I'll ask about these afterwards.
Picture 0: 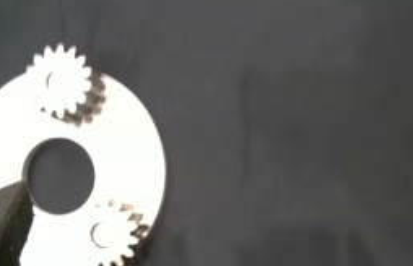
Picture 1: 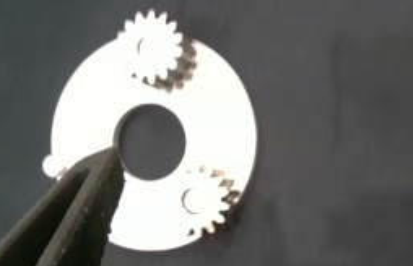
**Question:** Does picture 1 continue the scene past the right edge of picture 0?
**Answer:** No.

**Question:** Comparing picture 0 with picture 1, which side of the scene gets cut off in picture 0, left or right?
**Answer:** Left.

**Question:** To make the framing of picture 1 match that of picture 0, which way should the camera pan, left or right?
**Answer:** Right.

